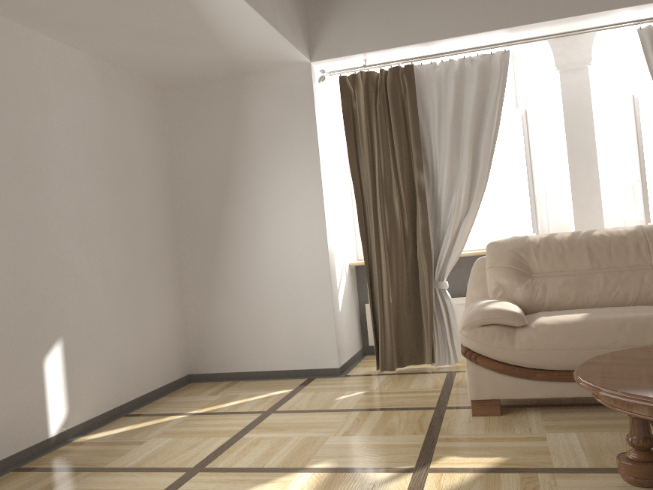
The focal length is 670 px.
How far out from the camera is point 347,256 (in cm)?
548

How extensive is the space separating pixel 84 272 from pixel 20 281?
56 cm

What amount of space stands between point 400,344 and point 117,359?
78.3 inches

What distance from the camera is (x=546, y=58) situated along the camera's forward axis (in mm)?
5322

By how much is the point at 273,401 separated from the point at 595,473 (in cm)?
216

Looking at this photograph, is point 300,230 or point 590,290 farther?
point 300,230

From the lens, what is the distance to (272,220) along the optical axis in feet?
16.3

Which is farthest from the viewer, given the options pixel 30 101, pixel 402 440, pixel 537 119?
pixel 537 119

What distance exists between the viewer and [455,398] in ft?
12.7

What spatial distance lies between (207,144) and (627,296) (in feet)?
10.1

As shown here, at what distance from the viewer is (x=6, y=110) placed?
134 inches

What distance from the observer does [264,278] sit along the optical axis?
4.98 m

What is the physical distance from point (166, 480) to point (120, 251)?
1.91 metres

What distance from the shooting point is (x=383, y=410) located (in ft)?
12.3

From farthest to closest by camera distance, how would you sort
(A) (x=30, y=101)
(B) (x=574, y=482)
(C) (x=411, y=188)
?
(C) (x=411, y=188) → (A) (x=30, y=101) → (B) (x=574, y=482)

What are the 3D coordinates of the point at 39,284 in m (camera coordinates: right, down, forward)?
(-1.55, 0.21, 3.54)

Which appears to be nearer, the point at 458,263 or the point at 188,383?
the point at 188,383

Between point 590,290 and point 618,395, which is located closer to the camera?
point 618,395

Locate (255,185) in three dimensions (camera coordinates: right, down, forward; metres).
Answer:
(-0.53, -0.45, 4.98)

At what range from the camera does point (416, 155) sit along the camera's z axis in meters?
4.79

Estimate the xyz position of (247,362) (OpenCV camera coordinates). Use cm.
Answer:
(-60, 89, 502)

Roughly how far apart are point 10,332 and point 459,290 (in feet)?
11.4

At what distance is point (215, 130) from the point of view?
5050 mm
